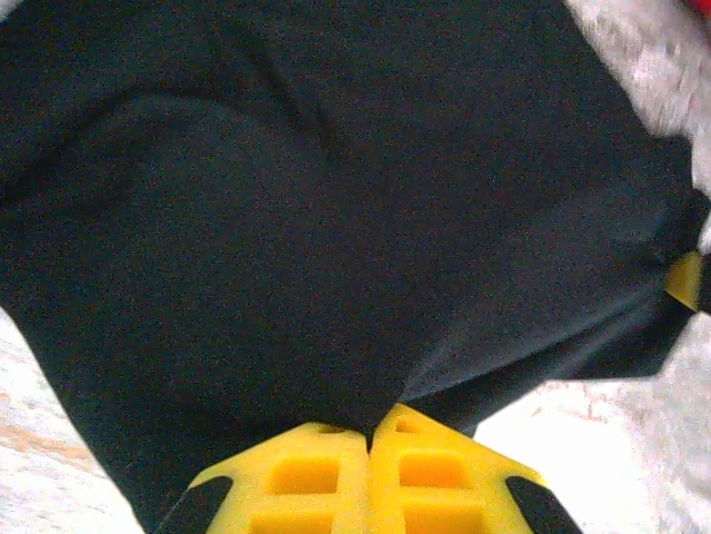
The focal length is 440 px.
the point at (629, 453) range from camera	12.9 inches
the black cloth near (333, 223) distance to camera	8.5 inches
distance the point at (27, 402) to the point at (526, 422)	11.6 inches
